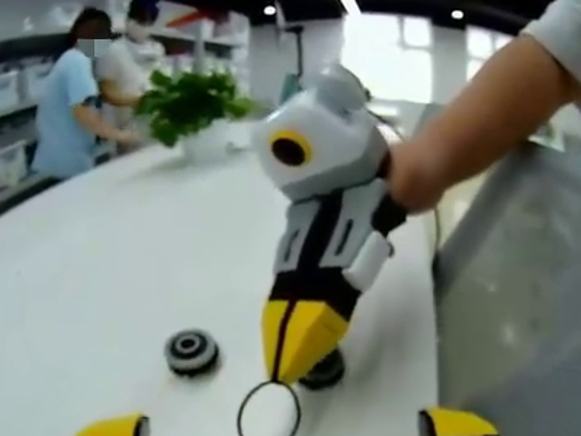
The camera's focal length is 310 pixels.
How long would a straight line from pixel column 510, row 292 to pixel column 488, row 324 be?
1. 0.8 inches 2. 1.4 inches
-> 2. 1.4 inches
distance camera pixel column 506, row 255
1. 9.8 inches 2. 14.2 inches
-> 1. 9.8 inches
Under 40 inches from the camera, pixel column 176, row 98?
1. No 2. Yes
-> 2. Yes
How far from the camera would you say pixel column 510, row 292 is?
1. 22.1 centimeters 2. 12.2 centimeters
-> 1. 22.1 centimeters
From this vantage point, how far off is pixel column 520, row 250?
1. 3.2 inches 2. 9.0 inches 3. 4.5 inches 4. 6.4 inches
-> 2. 9.0 inches
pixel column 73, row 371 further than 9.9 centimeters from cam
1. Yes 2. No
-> 1. Yes
